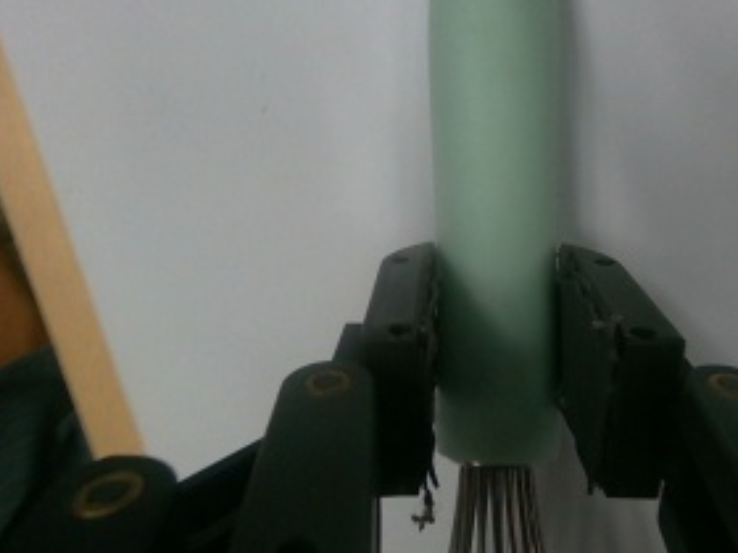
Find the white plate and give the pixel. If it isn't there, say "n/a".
n/a
Out of the green handle and point column 341, row 256, which is closer in? If it isn't there, say "n/a".
green handle
